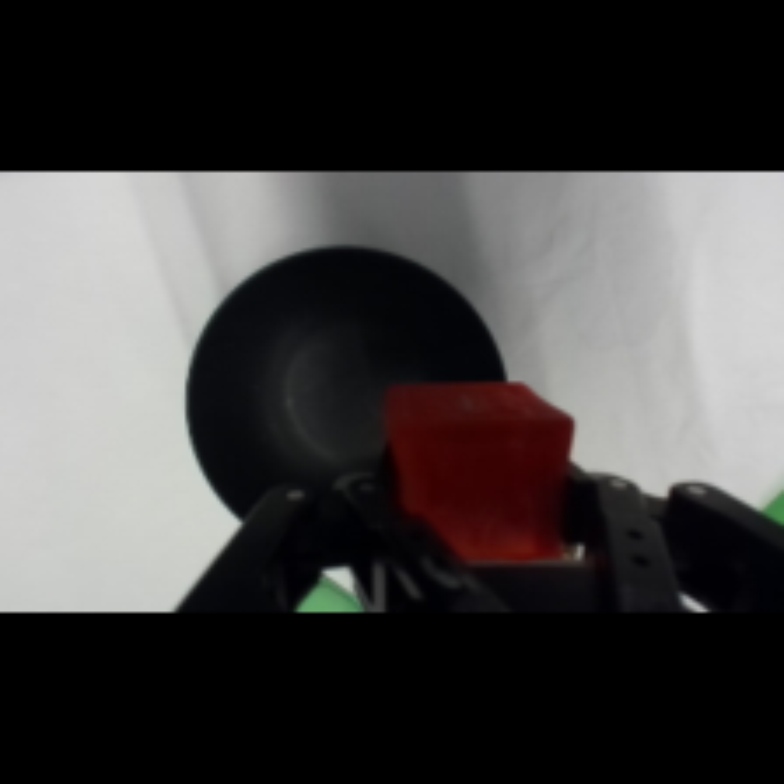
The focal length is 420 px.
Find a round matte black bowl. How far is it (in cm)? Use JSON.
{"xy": [288, 379], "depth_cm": 28.7}
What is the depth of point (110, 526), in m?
0.314
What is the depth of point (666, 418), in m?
0.285
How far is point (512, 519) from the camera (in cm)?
13.2
